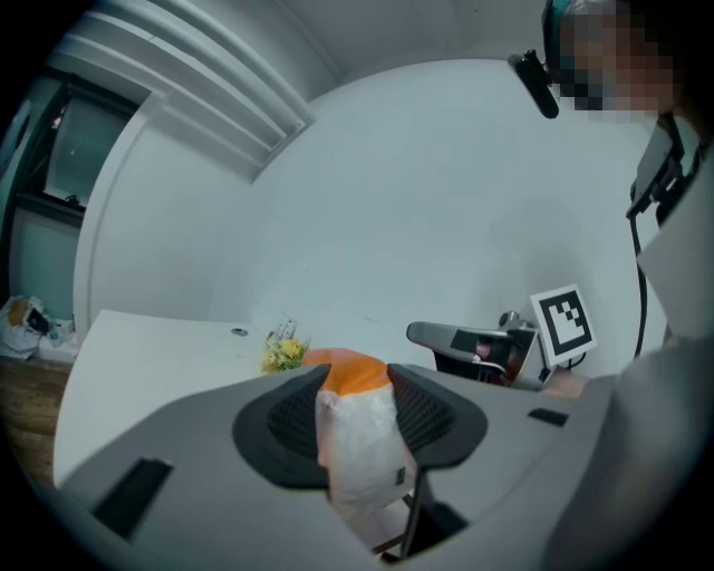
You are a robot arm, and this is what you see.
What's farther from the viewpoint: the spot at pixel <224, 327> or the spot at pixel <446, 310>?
spot at pixel <224, 327>
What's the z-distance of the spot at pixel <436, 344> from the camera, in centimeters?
16
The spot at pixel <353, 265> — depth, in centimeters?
47
